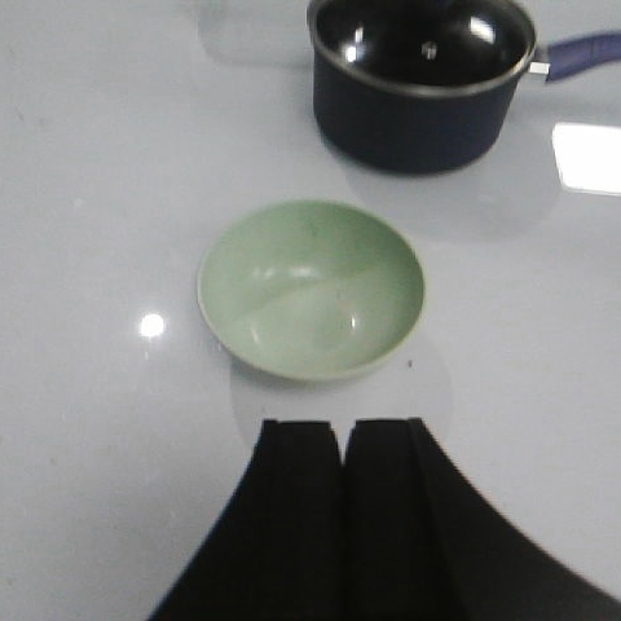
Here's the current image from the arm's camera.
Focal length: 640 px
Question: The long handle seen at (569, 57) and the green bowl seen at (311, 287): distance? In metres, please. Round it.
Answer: roughly 0.27 metres

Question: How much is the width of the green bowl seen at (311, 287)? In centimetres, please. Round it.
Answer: Approximately 13 centimetres.

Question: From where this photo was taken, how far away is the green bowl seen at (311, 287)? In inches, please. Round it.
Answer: 17 inches.

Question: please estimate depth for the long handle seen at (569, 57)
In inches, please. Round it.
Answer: Its depth is about 19 inches.

